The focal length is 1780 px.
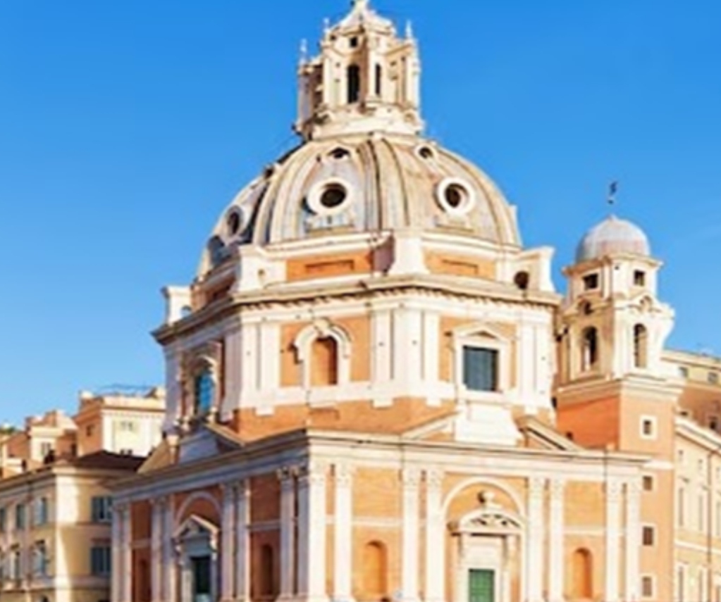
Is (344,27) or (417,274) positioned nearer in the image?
(417,274)

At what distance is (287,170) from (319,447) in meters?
15.1

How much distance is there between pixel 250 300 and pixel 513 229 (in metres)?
11.6

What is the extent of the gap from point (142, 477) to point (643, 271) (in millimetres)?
23040

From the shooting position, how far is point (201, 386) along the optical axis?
2889 inches

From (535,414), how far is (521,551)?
5.89 meters

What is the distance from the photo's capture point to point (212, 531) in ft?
223

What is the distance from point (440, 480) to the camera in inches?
2537

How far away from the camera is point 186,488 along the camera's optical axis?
231 feet

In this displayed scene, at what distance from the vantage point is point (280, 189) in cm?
7250

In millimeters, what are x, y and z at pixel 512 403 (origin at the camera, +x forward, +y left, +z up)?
(68878, -5891, -3955)

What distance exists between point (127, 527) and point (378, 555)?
15.8 metres

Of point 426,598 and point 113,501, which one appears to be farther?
point 113,501

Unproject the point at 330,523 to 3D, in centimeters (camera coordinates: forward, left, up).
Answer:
(6248, 104, -782)

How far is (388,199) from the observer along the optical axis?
231ft

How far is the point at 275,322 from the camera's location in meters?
69.4

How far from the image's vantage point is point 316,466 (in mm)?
62287

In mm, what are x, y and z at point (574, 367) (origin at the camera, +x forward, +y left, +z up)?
(76001, -9149, -2829)

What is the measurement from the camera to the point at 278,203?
72.2m

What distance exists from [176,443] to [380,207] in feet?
44.5
